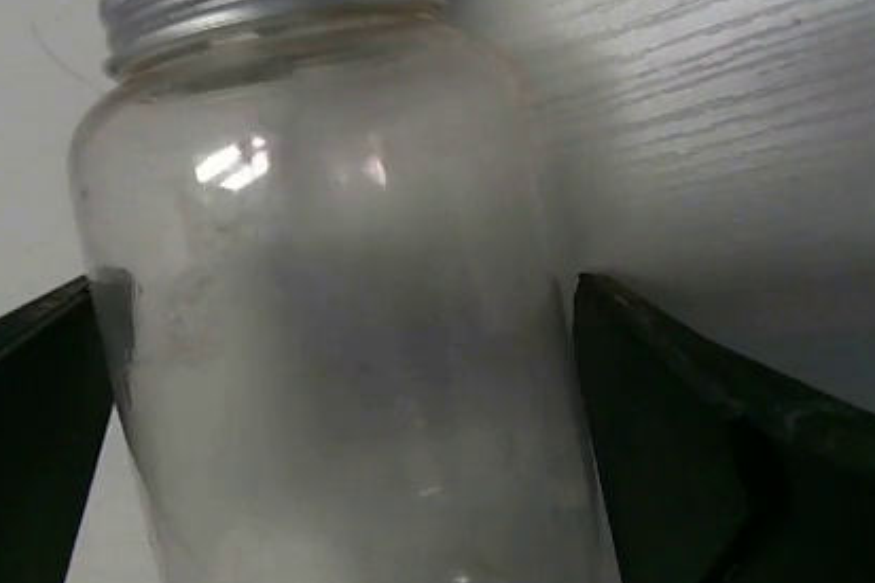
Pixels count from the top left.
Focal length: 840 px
The lidded jar has a depth from the camera of 11.2 centimeters.
